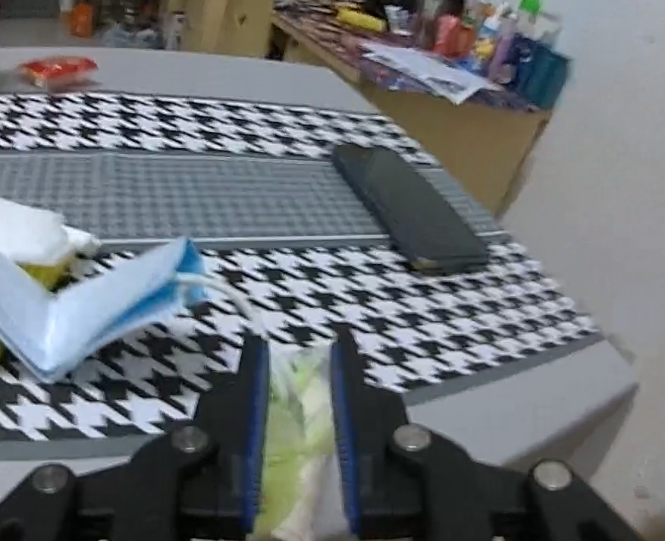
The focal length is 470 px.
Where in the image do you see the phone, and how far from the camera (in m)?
(407,206), 0.359 m

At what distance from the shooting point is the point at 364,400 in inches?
3.74

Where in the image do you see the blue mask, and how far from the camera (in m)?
(54, 299), 0.187 m

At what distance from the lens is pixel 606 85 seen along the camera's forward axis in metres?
0.868

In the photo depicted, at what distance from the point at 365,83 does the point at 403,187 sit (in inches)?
16.26

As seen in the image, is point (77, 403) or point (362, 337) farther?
point (362, 337)

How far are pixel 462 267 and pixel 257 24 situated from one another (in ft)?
3.196

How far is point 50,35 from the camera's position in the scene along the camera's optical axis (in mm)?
2563

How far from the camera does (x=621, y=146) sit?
2.845ft

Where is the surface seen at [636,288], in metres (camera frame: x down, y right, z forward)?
(0.055, 0.678, 0.875)

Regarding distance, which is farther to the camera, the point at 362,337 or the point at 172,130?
the point at 172,130

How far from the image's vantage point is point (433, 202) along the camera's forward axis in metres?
0.377

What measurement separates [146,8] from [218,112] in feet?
9.341

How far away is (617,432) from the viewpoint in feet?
1.066

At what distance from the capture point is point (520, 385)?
0.854ft

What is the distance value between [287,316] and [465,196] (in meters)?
0.262

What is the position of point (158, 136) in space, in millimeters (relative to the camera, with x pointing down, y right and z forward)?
(-112, -146, 359)

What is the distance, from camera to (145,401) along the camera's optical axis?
0.184 meters

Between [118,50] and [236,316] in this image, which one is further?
[118,50]
